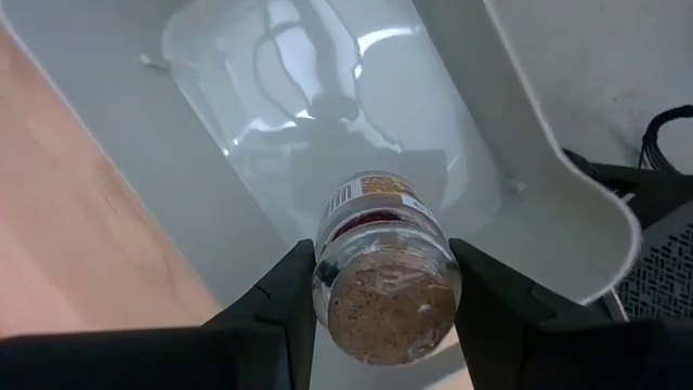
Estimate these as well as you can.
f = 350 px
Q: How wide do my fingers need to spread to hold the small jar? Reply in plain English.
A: The small jar: about 3.4 centimetres.
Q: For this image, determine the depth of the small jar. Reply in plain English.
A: About 7.7 centimetres.
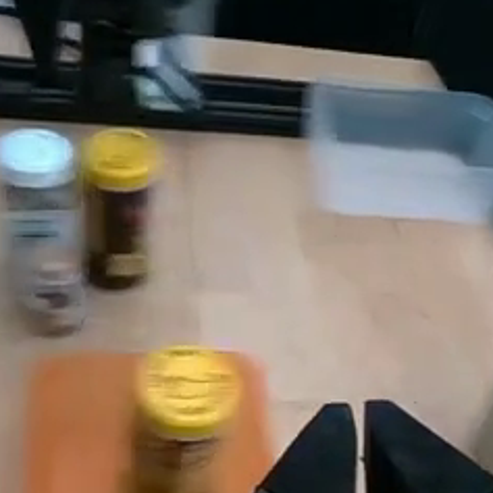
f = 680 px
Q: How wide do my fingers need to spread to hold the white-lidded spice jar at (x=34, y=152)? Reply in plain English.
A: The white-lidded spice jar at (x=34, y=152): about 4.4 centimetres.
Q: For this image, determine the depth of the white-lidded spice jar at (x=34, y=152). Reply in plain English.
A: About 40.8 centimetres.
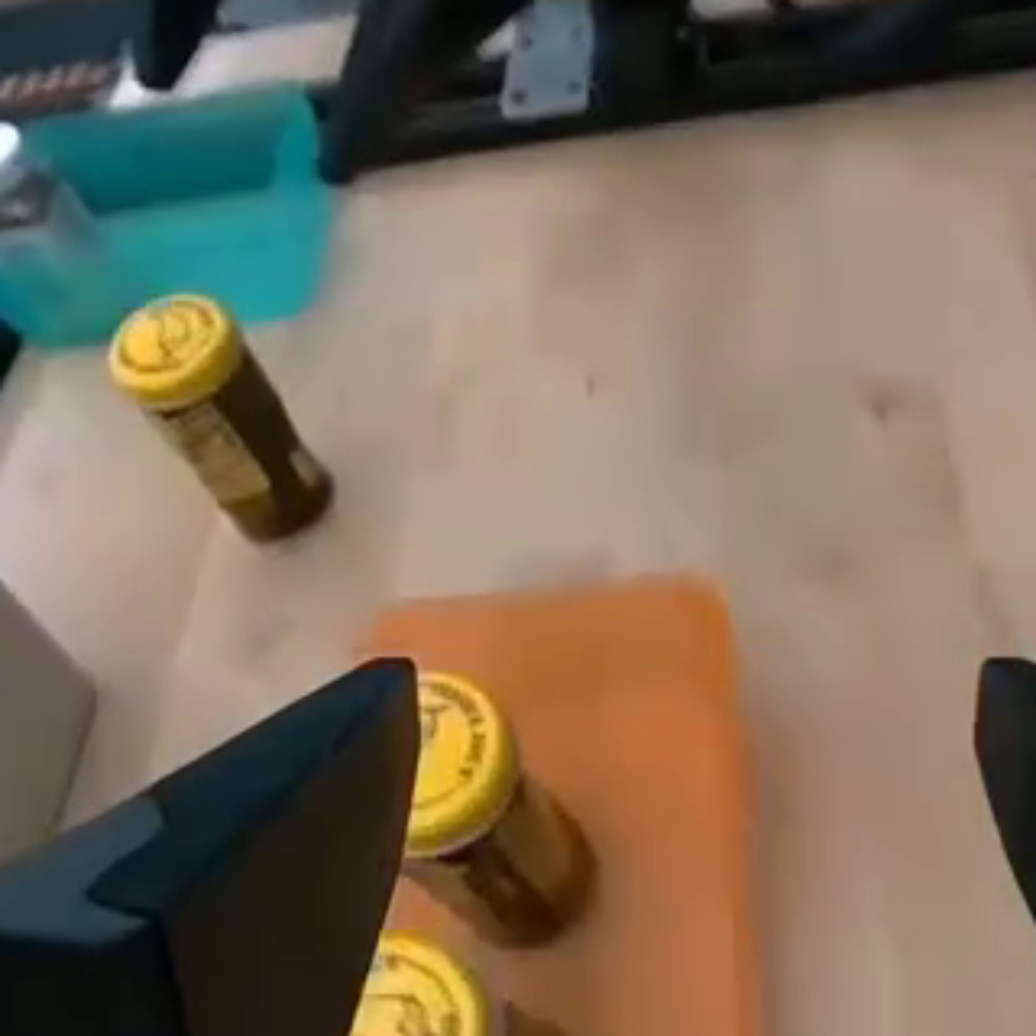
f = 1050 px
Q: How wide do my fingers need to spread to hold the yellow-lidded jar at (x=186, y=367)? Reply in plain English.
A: The yellow-lidded jar at (x=186, y=367): about 4.3 centimetres.
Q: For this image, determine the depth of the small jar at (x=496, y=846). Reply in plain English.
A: About 28.1 centimetres.
